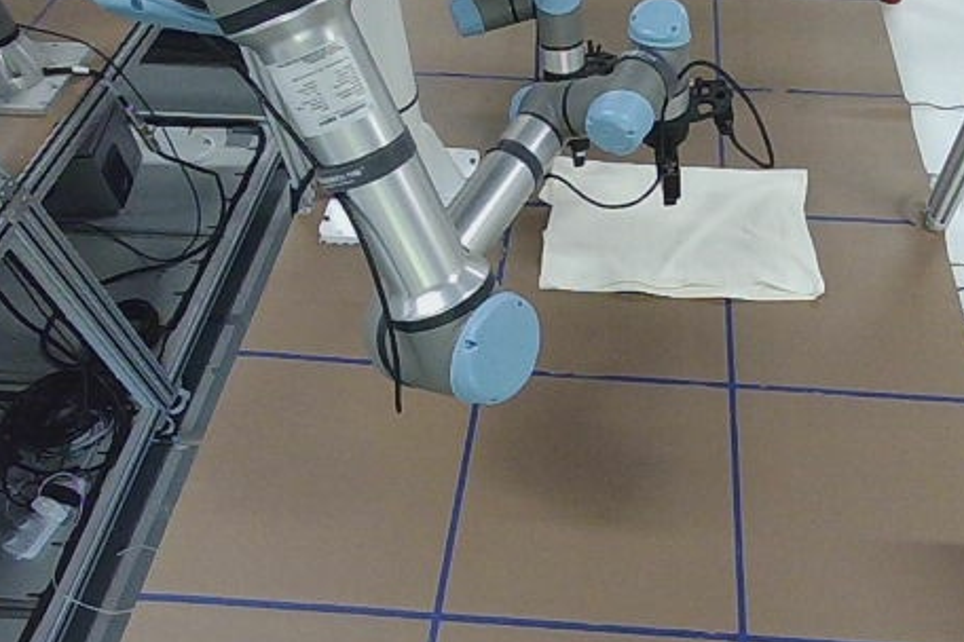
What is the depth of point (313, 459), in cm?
115.4
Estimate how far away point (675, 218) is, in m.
1.437
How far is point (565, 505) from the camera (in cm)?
111.3
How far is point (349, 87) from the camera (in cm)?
64.4
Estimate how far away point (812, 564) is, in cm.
106.1
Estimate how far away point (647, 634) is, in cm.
100.5
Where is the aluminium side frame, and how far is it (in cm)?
(81, 319), 177.8 cm
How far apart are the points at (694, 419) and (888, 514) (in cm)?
30.8
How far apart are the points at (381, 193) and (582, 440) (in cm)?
56.7
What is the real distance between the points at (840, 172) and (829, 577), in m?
0.851
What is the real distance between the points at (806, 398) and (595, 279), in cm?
41.0
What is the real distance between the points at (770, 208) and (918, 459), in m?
0.545
